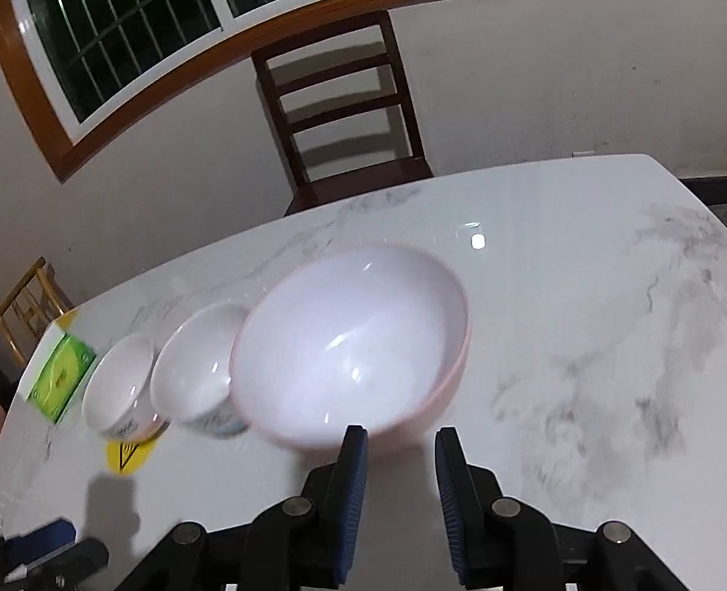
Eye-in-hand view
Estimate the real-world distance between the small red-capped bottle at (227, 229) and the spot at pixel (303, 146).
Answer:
Not found
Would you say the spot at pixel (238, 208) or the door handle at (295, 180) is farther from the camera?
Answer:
Door handle not visible
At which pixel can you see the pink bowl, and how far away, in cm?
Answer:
(352, 344), 27.7 centimeters
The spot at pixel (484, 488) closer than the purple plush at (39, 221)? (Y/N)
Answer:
No purple plush in this image
